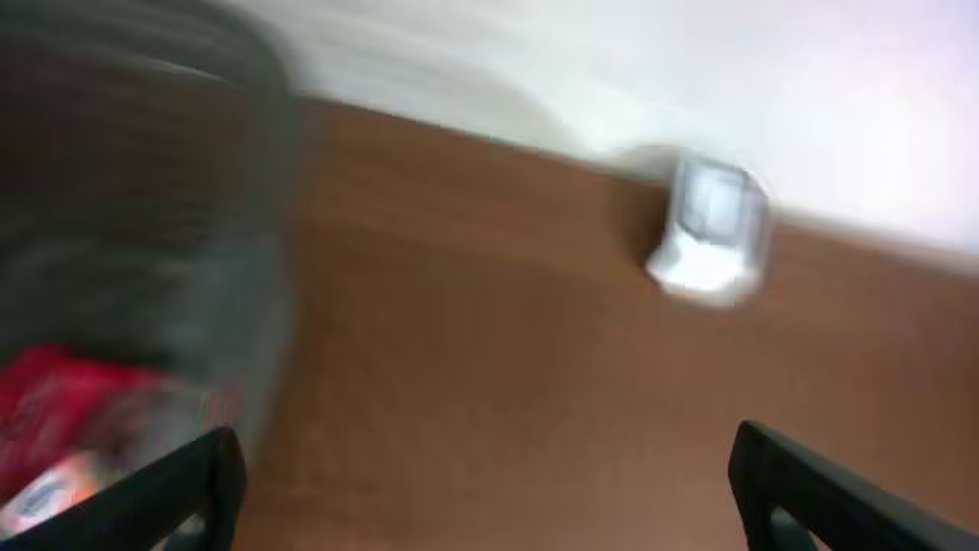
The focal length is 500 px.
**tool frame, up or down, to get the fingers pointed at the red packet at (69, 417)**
down

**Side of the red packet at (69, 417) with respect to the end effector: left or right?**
left

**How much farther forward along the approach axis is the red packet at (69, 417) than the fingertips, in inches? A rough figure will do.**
8 in

